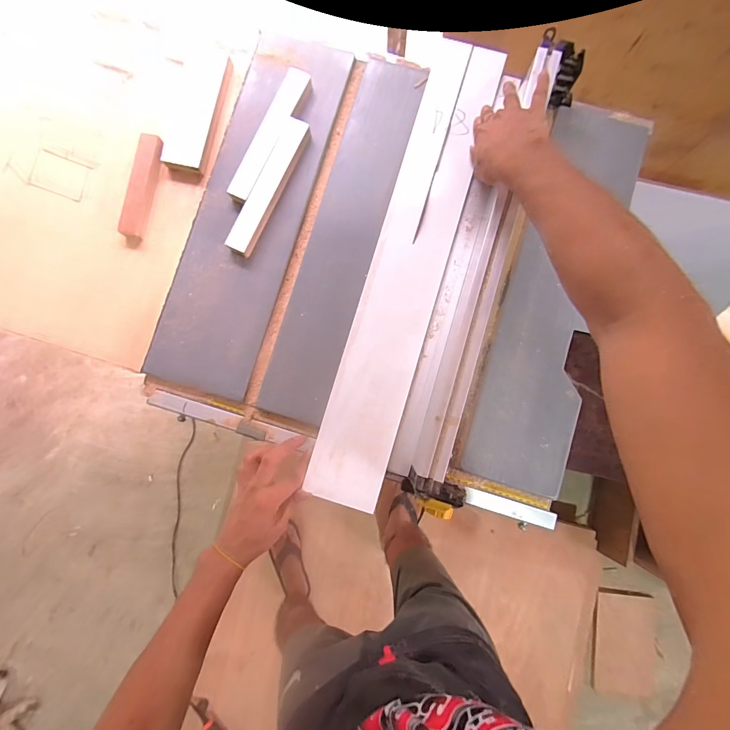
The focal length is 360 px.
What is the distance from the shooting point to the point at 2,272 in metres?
0.544

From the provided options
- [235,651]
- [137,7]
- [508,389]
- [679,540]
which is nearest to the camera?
[679,540]

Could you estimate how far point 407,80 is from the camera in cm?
54.5

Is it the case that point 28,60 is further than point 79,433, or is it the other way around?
point 79,433

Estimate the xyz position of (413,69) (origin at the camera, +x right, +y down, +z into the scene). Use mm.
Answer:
(74, -451, 553)

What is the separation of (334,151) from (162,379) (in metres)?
0.426

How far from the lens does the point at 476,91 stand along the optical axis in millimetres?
525

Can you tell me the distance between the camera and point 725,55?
2.353ft

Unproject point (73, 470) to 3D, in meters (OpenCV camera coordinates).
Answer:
(-1.095, 0.399, 1.365)

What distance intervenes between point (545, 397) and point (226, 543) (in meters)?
0.462

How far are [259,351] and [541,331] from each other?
1.326 ft

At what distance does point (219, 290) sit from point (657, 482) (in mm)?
530

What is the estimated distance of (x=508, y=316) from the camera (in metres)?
0.520

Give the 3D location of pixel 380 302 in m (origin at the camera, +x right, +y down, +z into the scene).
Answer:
(0.022, -0.088, 0.508)

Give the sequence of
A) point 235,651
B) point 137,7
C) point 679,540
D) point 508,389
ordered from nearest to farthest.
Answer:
point 679,540
point 508,389
point 137,7
point 235,651

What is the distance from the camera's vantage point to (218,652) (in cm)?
126.5

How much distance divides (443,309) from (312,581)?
1.075 meters

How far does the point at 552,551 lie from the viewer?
1221 mm

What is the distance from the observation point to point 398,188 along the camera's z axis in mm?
520

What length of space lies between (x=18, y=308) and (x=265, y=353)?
0.375 m

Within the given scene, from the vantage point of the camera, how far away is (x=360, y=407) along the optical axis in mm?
495

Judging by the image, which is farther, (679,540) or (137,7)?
(137,7)

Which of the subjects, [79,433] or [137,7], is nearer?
[137,7]
